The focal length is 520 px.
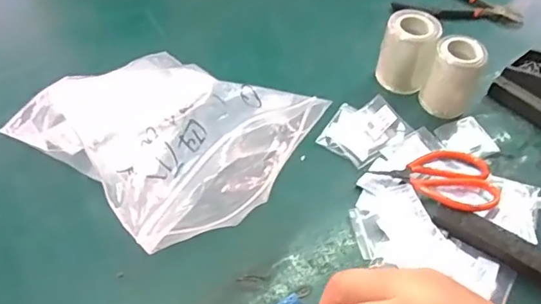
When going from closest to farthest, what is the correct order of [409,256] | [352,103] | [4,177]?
[409,256]
[4,177]
[352,103]

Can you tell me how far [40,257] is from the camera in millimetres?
394

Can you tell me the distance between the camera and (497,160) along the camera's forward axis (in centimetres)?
47.1

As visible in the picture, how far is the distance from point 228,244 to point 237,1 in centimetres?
32.3

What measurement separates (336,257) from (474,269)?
110 mm

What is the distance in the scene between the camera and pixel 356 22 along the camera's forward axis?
0.615m

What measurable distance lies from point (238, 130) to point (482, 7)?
1.410 ft

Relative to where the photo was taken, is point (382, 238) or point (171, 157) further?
point (382, 238)

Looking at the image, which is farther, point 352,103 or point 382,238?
point 352,103

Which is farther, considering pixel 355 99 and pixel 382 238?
pixel 355 99

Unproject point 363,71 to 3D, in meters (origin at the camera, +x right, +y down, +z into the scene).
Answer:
(0.101, -0.084, 0.553)

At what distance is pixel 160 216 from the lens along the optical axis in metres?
0.313

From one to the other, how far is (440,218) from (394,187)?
50 mm

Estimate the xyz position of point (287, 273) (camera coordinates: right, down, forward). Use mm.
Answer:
(14, 95, 394)

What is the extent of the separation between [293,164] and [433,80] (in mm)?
159

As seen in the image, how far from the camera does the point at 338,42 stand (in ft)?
1.941

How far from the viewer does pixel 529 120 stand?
1.656 feet

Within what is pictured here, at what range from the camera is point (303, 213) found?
43.1 centimetres

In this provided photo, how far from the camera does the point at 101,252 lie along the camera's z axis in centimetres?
39.9

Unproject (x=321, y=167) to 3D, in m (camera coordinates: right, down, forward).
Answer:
(0.048, 0.015, 0.461)

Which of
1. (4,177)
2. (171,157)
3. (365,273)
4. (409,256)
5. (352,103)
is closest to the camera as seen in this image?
(365,273)

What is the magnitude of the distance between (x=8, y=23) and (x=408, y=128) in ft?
1.424

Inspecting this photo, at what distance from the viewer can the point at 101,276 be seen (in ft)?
1.272
